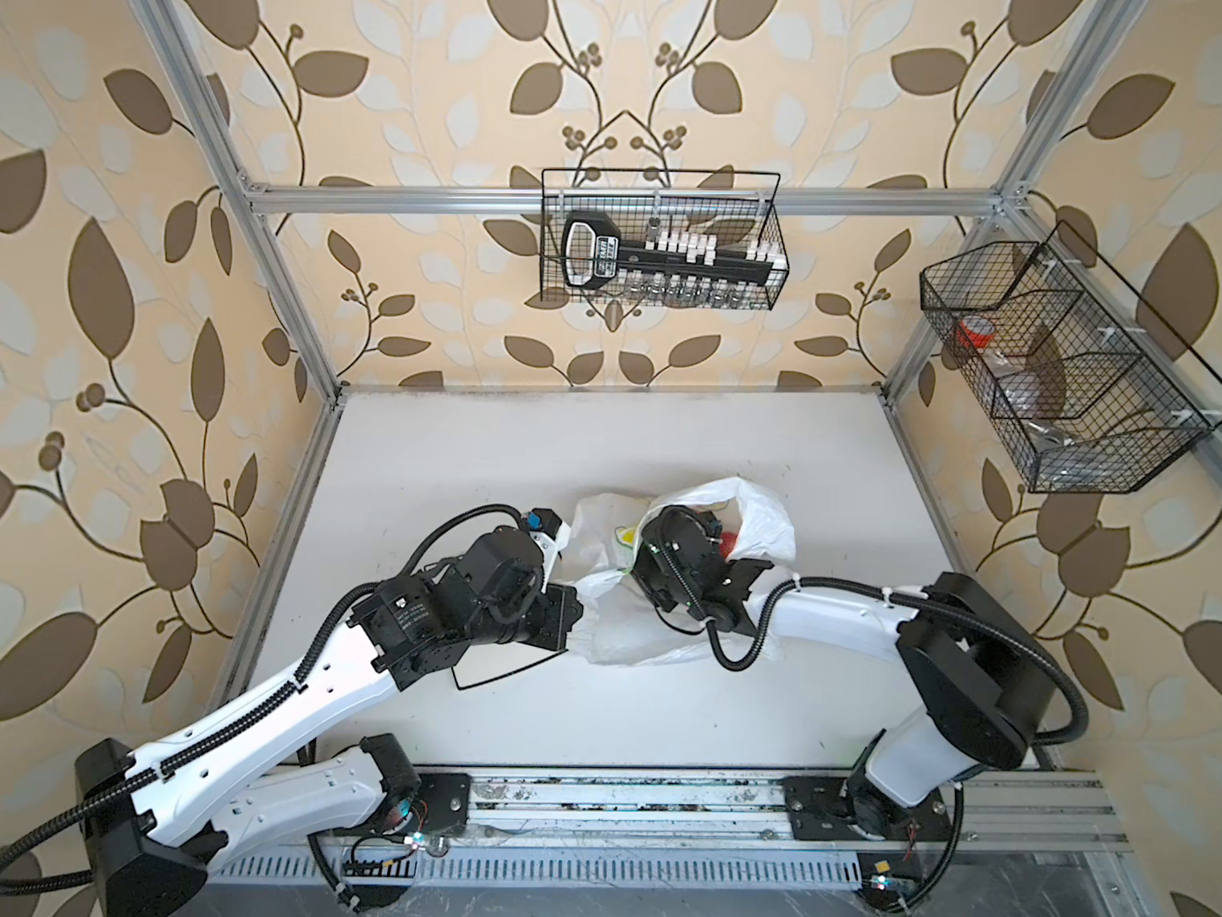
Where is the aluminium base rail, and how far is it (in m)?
(521, 829), 0.737 m
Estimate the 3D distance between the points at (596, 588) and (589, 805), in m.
0.30
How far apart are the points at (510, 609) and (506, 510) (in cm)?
14.7
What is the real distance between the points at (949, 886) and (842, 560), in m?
0.44
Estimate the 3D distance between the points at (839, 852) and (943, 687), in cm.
41.2
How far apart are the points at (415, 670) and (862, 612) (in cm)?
39.1
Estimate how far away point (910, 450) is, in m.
1.19
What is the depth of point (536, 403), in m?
1.22
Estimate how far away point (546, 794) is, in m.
0.77
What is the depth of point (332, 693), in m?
0.45
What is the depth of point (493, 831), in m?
0.74
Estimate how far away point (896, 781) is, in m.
0.61
